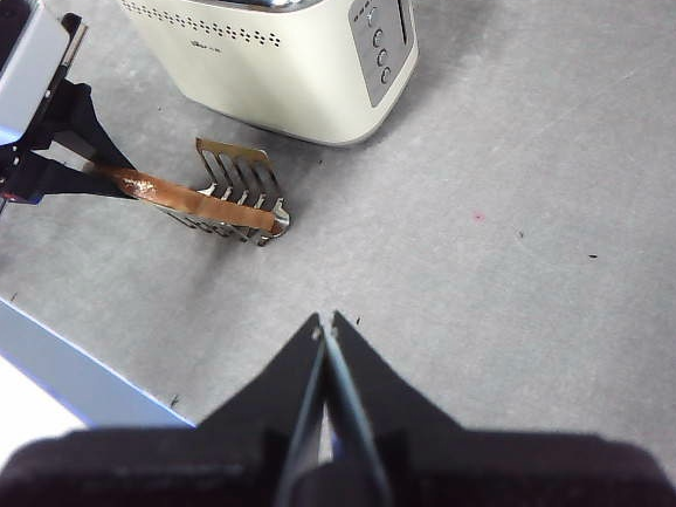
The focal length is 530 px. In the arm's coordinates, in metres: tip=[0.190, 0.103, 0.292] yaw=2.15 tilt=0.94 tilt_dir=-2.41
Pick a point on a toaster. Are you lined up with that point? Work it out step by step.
Toaster: pixel (283, 50)
Spot straight below the gripper: (408, 485)
Error right in the image ≈ -0.062 m
Error up in the image ≈ 0.275 m
Image right, in the arm's axes = (cos(yaw), sin(yaw)) = (cos(2.15), sin(2.15)) = (-0.547, 0.837)
Image up, in the arm's axes = (-sin(yaw), cos(yaw)) = (-0.837, -0.547)
Move = error right × image right + error up × image up = -0.062 × (-0.547, 0.837) + 0.275 × (-0.837, -0.547) = (-0.196, -0.202) m
New position = tip + move = (0.190, 0.103) + (-0.196, -0.202) = (-0.006, -0.099) m
Length of the move = √((-0.196)² + (-0.202)²) = 0.281 m
Lined up (within 0.02 m)? 0.281 ≥ 0.02, so no
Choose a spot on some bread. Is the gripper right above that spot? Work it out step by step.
Bread: pixel (194, 206)
Spot straight below the gripper: (408, 485)
Error right in the image ≈ -0.130 m
Error up in the image ≈ 0.166 m
Image right, in the arm's axes = (cos(yaw), sin(yaw)) = (cos(2.15), sin(2.15)) = (-0.547, 0.837)
Image up, in the arm's axes = (-sin(yaw), cos(yaw)) = (-0.837, -0.547)
Move = error right × image right + error up × image up = -0.130 × (-0.547, 0.837) + 0.166 × (-0.837, -0.547) = (-0.068, -0.200) m
New position = tip + move = (0.190, 0.103) + (-0.068, -0.200) = (0.122, -0.097) m
Length of the move = √((-0.068)² + (-0.200)²) = 0.211 m
Lined up (within 0.02 m)? 0.211 ≥ 0.02, so no
